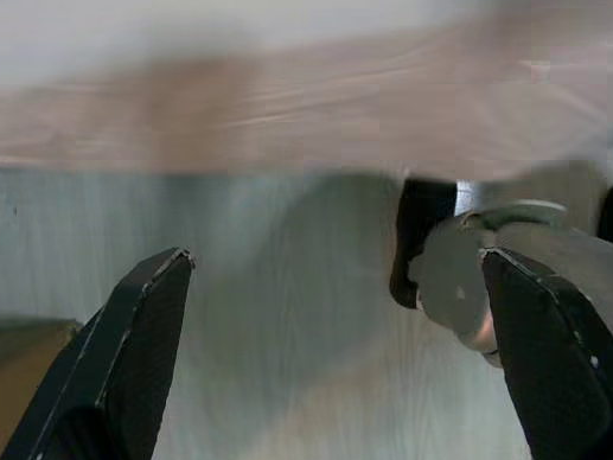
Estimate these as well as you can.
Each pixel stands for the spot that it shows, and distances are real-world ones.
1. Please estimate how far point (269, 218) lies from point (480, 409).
Somewhere around 355 millimetres.
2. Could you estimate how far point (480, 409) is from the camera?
It's about 607 millimetres away.
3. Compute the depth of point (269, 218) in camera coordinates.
Looks like 601 millimetres.
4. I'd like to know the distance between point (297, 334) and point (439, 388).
Straight line: 190 millimetres.
